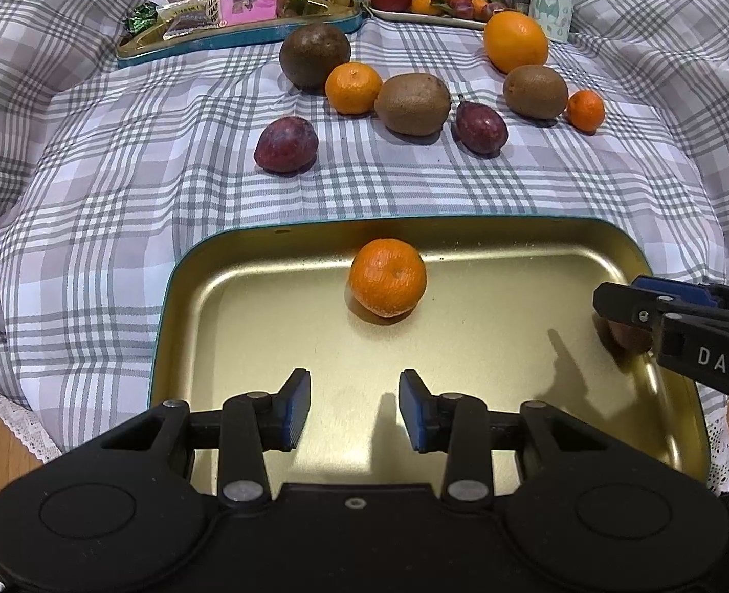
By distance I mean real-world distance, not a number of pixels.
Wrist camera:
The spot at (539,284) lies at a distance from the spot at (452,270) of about 6.2 cm.
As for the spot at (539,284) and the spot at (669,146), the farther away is the spot at (669,146).
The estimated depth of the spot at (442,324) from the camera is 22.4 cm.
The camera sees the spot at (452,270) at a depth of 24.1 cm.
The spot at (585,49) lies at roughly 39.8 cm from the camera.
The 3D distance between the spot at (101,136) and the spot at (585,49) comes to 62.0 cm.
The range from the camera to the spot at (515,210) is 24.0 cm.
